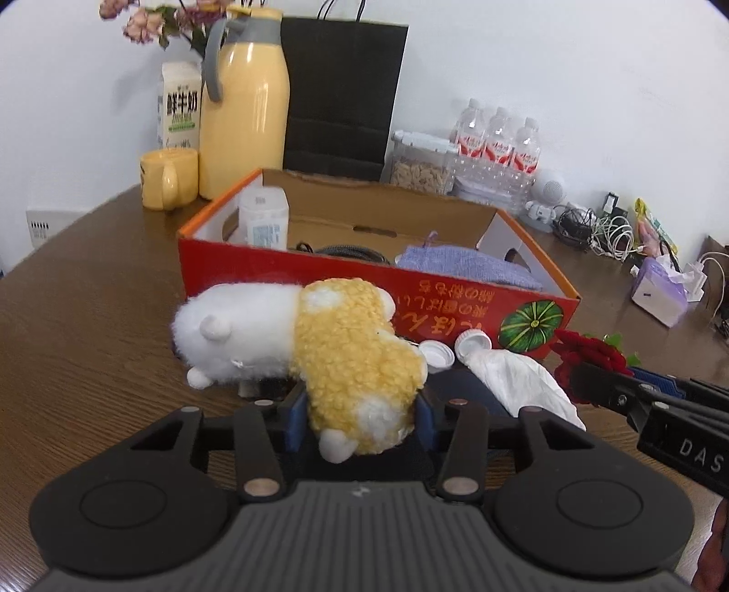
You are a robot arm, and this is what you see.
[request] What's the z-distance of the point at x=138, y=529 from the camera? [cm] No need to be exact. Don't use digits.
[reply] Four centimetres
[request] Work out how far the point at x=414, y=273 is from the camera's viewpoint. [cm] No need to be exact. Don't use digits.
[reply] Twenty-three centimetres
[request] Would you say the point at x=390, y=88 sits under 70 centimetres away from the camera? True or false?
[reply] True
